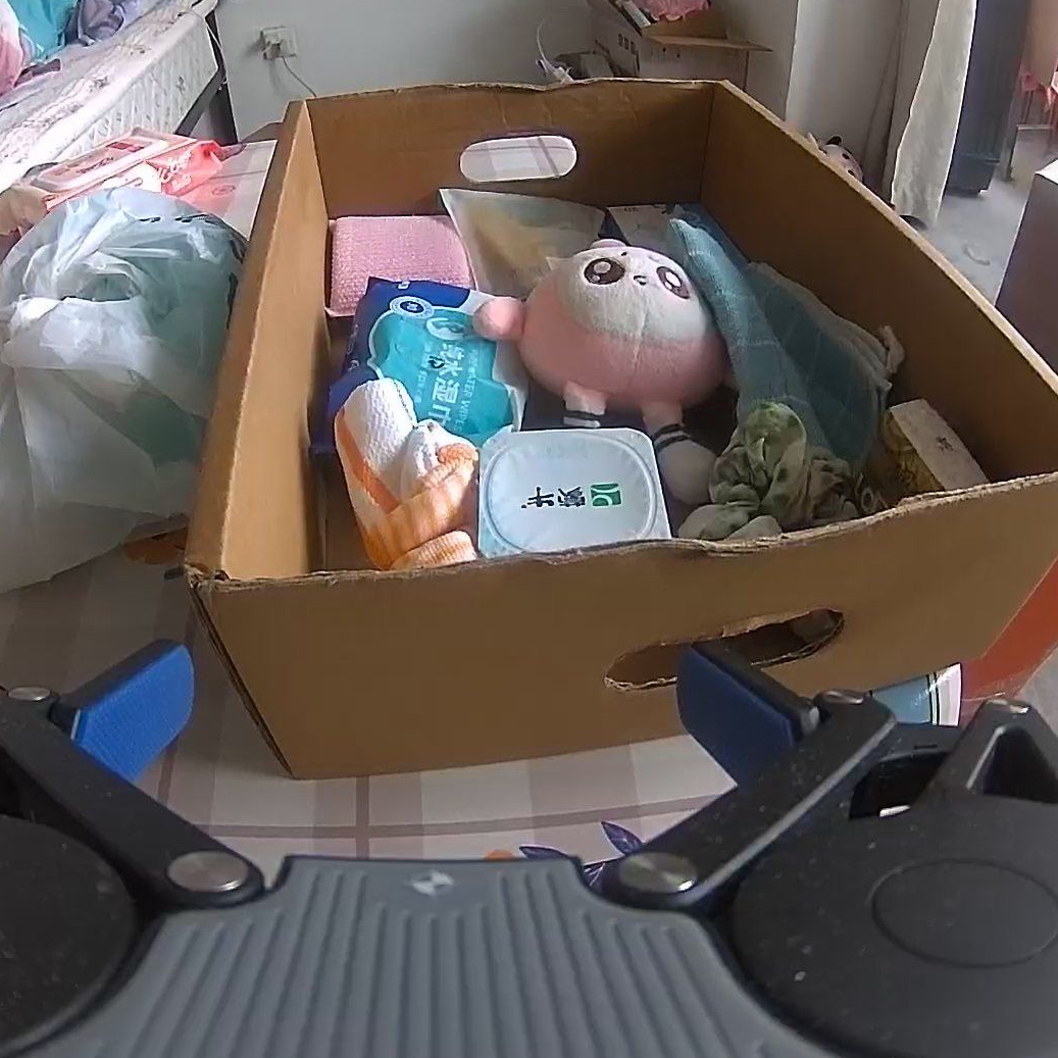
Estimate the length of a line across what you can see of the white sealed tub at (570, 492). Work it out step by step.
True span: about 6.6 cm
Edge pixels: (478, 496), (659, 480)
Span in pixels = sqrt((659 - 478)^2 + (496 - 480)^2) = 182 px
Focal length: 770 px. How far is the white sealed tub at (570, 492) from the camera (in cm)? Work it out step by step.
Depth = focal length * true span / span in pixels = 770 * 6.6 / 182 = 27.9 cm
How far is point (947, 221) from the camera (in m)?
1.519
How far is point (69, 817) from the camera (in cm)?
6.2
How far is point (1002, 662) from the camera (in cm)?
48.7
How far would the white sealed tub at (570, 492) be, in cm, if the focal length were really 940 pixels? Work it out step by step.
Depth = focal length * true span / span in pixels = 940 * 6.6 / 182 = 34.1 cm
